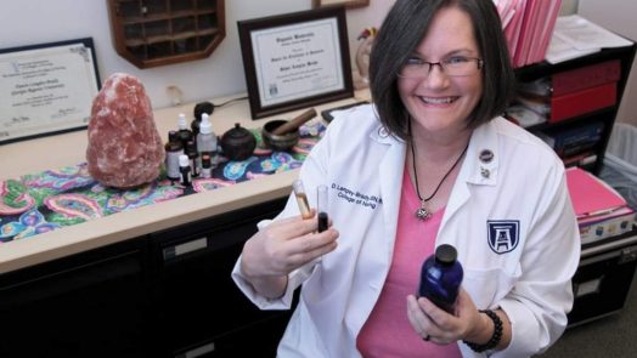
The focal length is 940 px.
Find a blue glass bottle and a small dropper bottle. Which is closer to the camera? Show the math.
Blue glass bottle: at (441, 278), depth: about 147.3 cm
Small dropper bottle: at (206, 138), depth: about 210.2 cm
Comparison: 147.3 < 210.2
Closer: blue glass bottle
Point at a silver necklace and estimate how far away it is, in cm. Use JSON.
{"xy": [423, 200], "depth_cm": 172.8}
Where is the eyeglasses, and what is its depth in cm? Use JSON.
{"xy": [445, 66], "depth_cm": 160.1}
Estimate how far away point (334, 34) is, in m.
2.400
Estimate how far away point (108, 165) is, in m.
1.964
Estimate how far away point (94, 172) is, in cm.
198.8
